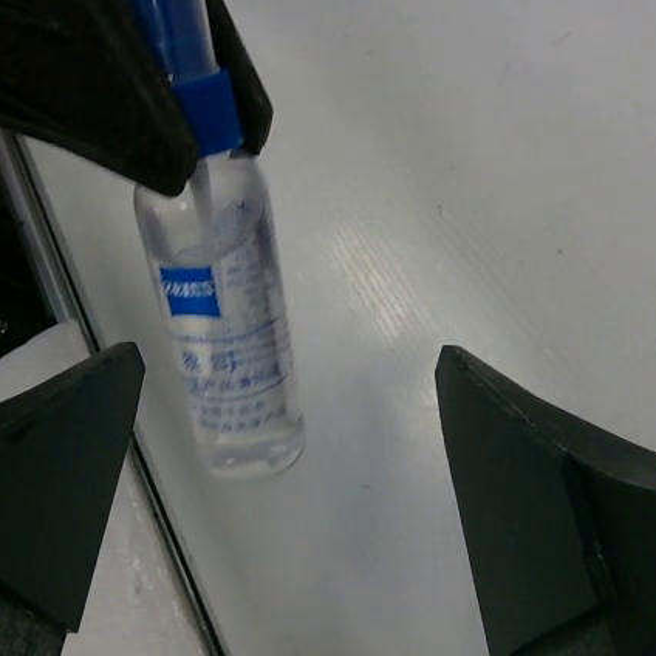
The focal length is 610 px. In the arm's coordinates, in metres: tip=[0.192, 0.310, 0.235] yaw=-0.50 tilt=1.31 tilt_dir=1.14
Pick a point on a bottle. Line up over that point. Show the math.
Bottle: pixel (208, 237)
Where the gripper would land: (293, 366)
Gap right in the picture ~ -0.010 m
Gap up in the picture ~ 0.020 m
Picture right, in the arm's axes = (cos(yaw), sin(yaw)) = (cos(-0.50), sin(-0.50)) = (0.878, -0.479)
Picture up, in the arm's axes = (-sin(yaw), cos(yaw)) = (0.479, 0.878)
Move = gap right * picture right + gap up * picture up = -0.010 * (0.878, -0.479) + 0.020 * (0.479, 0.878) = (0.001, 0.022) m
Goal = tip + move = (0.192, 0.310) + (0.001, 0.022) = (0.193, 0.332) m
Distance to move = sqrt(0.001**2 + 0.022**2) = 0.022 m
Lined up to begin with (within 0.02 m)? 0.022 >= 0.02, so no
